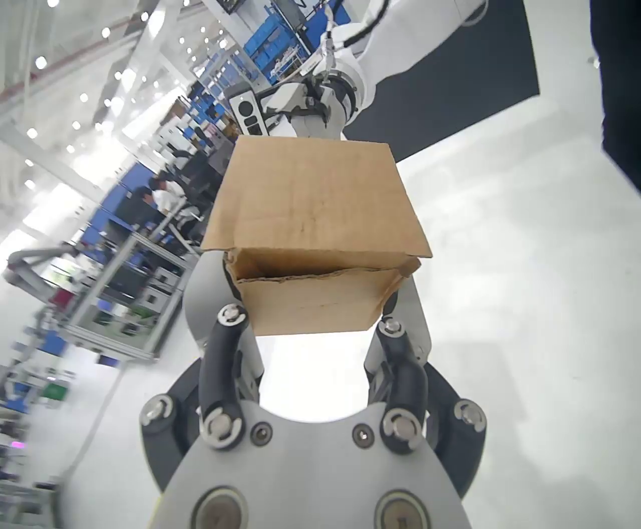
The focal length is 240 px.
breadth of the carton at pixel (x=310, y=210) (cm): 8.5
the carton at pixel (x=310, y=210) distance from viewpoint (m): 0.098
